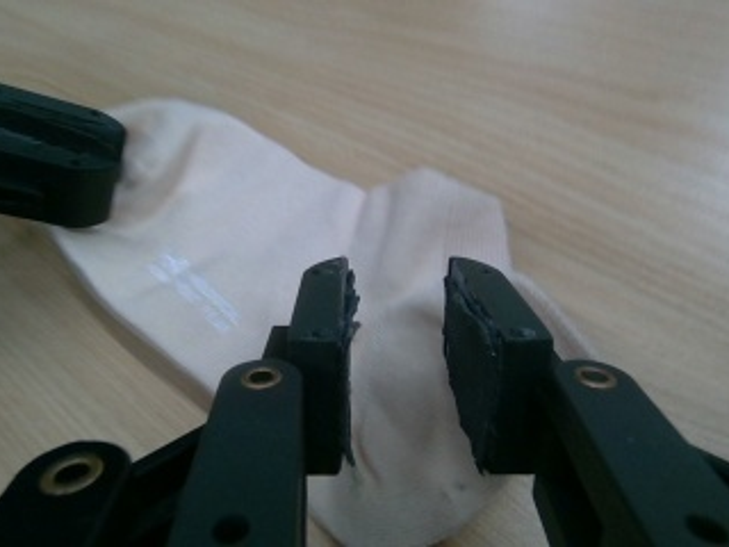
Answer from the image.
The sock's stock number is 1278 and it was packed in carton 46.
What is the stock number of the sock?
1278
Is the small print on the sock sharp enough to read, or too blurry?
too blurry
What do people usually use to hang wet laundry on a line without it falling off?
clothes pegs
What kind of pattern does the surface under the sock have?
wood grain
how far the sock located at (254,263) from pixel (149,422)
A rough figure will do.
Approximately 0.06 metres
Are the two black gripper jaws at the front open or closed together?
open
